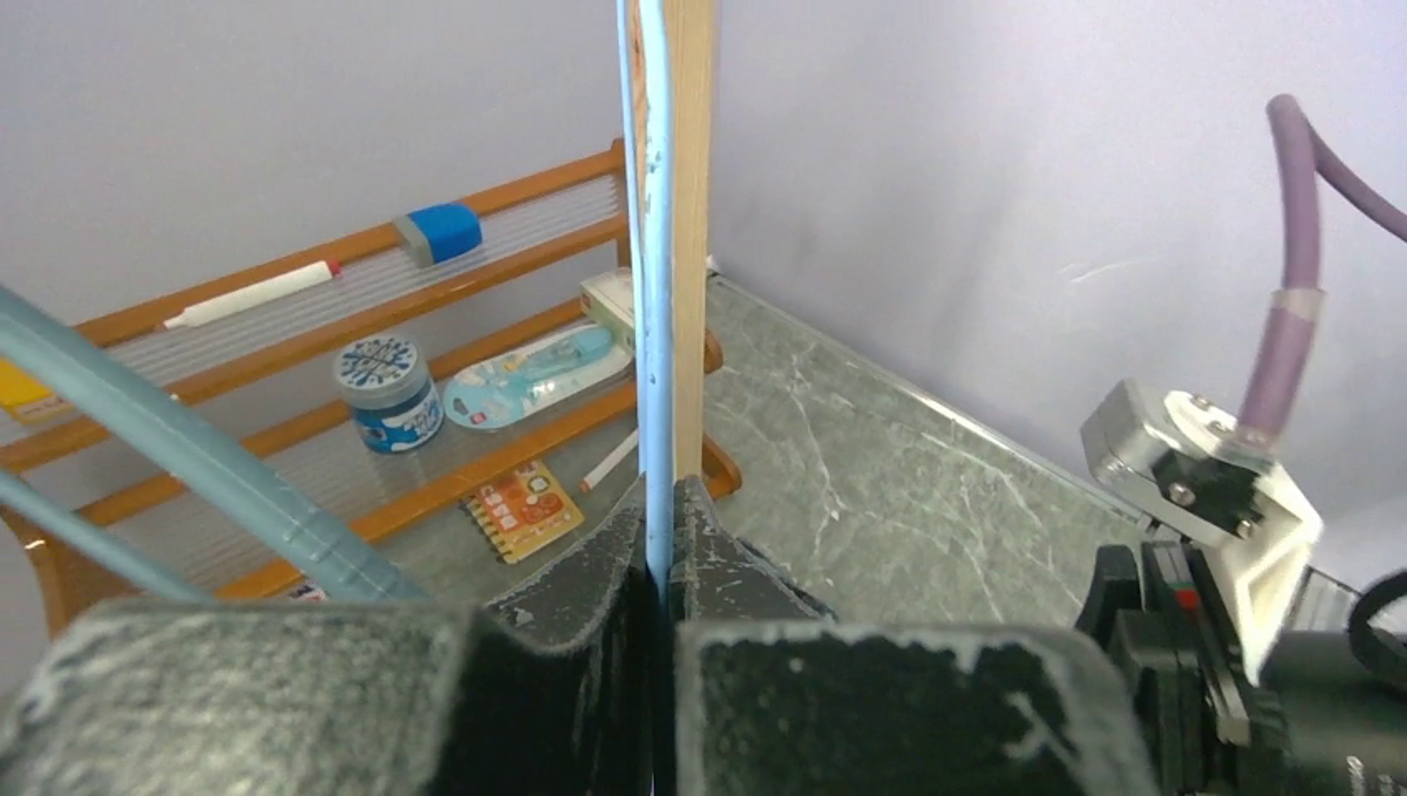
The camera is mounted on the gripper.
I'm curious how wide the blue block is. Give it in centimeters. Just the number.
Answer: 5.3
I need the actual distance from the blue block at (440, 232) to the orange wooden shelf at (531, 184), not the on-screen one. Give it in centimeters. Just the number.
Answer: 10.0
Looking at this photo, what's the depth of the blue-lidded jar in centimeters? Just the number.
Answer: 51.3
how far the blue-lidded jar at (385, 390) from the white marker at (249, 296)
Give it in centimeters. Just the number.
Answer: 10.4
Which one is less deep in the scene, the orange wooden shelf or the white marker?
Answer: white marker
